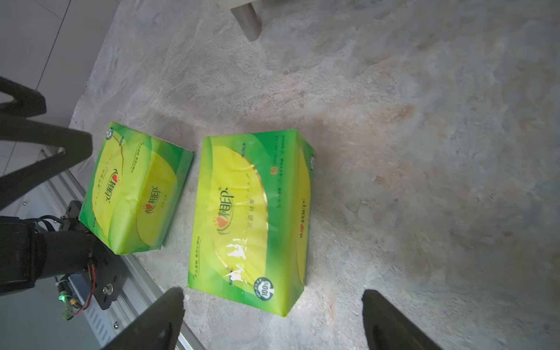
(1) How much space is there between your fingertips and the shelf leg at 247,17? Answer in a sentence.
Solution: The straight-line distance between the gripper tips and the shelf leg at 247,17 is 283 mm.
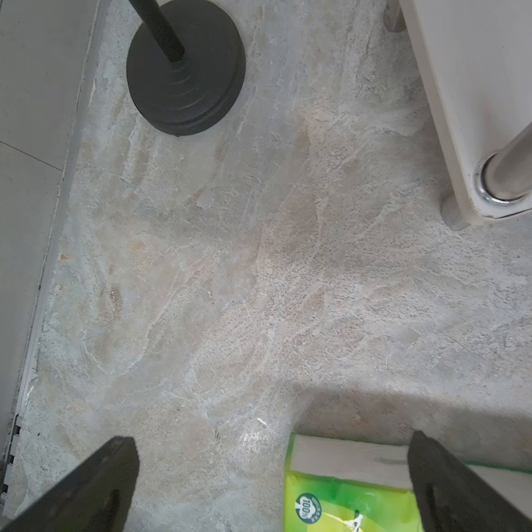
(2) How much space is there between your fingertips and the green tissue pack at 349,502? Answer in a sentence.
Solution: The straight-line distance between the gripper tips and the green tissue pack at 349,502 is 114 mm.
